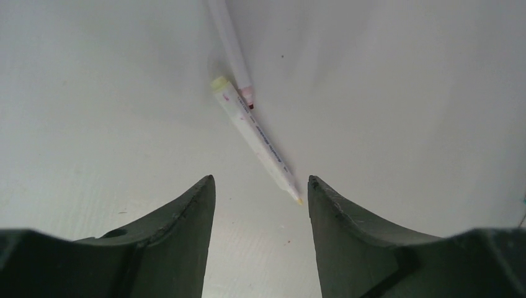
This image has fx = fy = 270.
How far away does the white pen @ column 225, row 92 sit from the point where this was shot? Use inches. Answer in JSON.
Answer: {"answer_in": 7}
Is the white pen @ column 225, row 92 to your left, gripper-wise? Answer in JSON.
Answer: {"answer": true}
